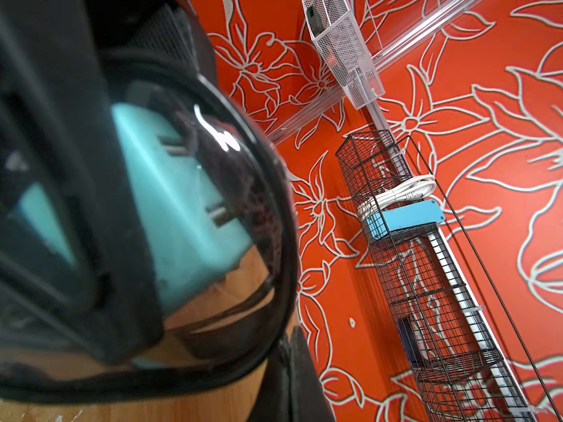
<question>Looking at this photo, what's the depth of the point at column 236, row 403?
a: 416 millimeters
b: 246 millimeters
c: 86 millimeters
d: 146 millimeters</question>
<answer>a</answer>
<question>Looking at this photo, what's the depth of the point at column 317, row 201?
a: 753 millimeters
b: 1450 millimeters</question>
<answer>a</answer>
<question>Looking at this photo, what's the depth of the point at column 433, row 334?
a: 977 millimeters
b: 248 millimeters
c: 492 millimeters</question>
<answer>c</answer>
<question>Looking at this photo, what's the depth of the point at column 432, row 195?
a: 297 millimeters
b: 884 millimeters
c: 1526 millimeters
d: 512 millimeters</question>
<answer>d</answer>
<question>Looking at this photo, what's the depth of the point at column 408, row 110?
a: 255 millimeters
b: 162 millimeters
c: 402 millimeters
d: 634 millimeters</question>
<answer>d</answer>
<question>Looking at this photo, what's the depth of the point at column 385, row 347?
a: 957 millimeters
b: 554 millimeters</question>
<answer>b</answer>
